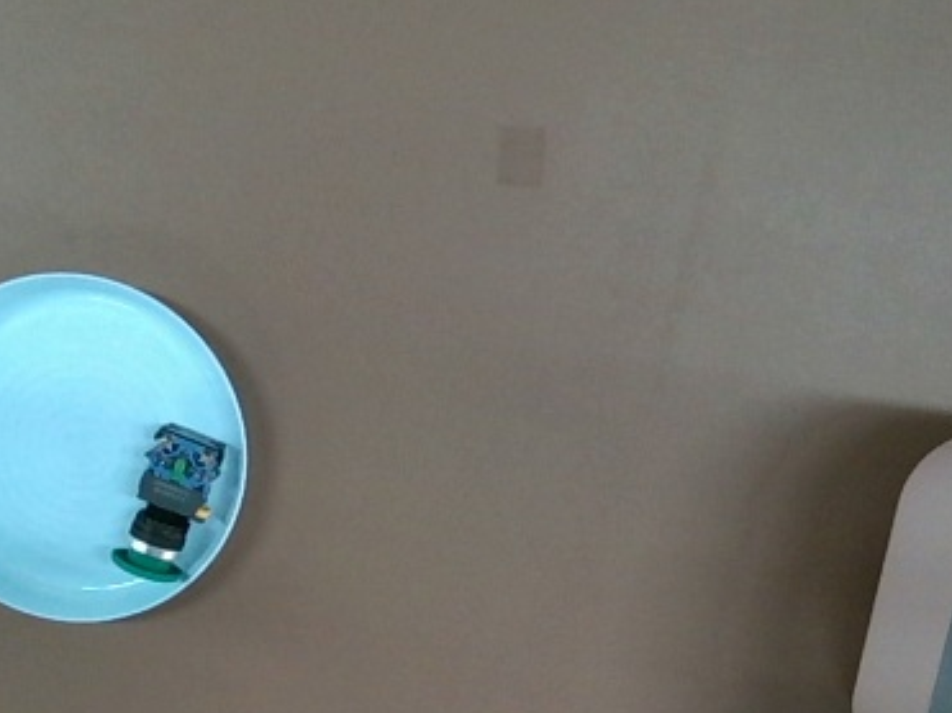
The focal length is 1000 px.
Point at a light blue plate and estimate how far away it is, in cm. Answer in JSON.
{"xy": [39, 396], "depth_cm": 52.5}
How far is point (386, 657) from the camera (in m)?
0.554
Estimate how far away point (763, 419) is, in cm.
52.5
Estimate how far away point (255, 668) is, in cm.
55.6
